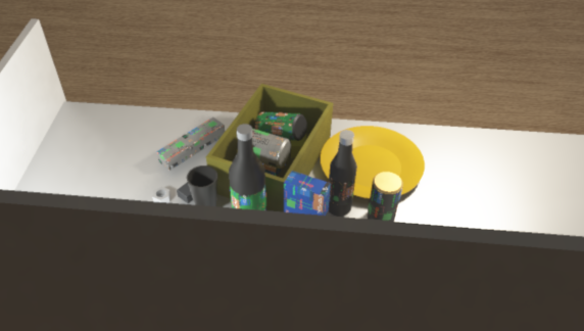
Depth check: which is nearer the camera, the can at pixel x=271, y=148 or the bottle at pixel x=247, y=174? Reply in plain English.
Closer: the bottle
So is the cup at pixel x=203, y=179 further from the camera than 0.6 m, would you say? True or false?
true
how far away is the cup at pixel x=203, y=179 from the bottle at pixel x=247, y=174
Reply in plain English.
Roughly 0.22 m in a straight line.
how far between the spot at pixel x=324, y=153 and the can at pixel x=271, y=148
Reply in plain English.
approx 0.17 m
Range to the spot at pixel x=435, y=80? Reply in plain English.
It's roughly 2.80 m from the lens.
